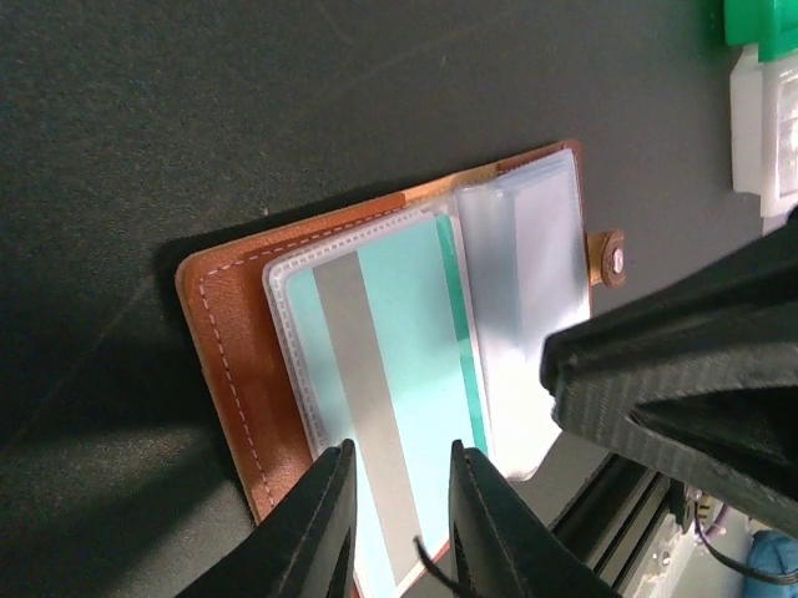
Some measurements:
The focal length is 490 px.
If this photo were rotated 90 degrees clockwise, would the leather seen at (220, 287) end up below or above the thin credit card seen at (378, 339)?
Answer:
Above
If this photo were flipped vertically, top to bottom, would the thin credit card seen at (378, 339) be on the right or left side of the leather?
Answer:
Right
